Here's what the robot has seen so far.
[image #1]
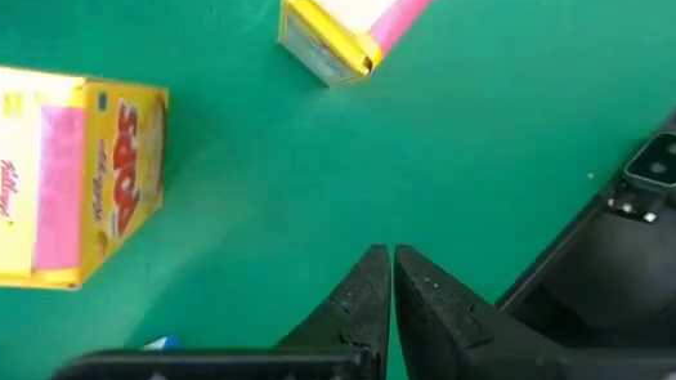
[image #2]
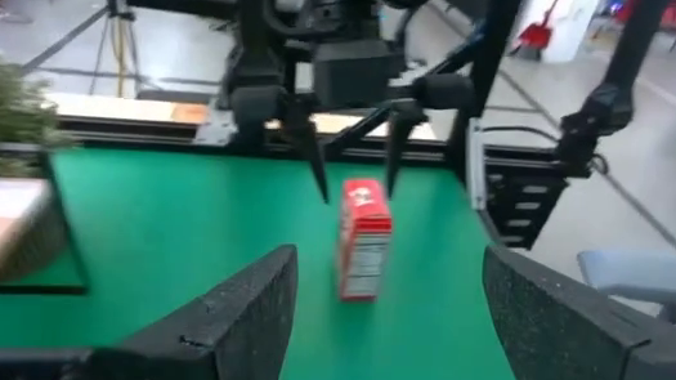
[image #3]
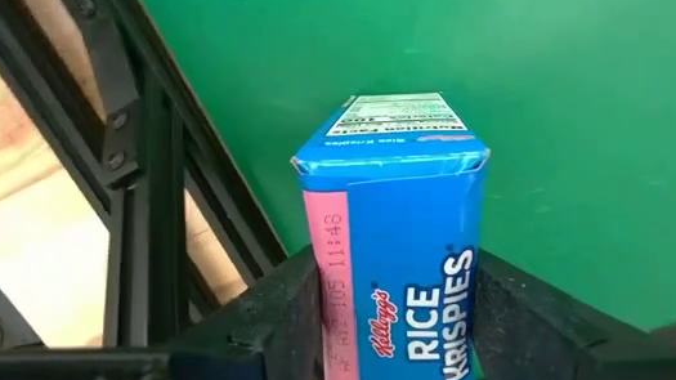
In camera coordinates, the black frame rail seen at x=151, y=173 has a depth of 17.5cm.
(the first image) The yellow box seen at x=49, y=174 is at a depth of 13.4cm.
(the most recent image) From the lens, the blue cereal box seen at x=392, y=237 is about 9.4cm away.
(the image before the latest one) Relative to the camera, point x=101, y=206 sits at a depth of 55.3cm.
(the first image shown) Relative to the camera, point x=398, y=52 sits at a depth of 26.5cm.
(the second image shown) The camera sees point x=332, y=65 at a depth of 29.3cm.
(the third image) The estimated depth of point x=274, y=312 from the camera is 7.0cm.
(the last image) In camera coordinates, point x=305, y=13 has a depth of 20.0cm.
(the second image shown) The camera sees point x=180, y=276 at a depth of 48.0cm.
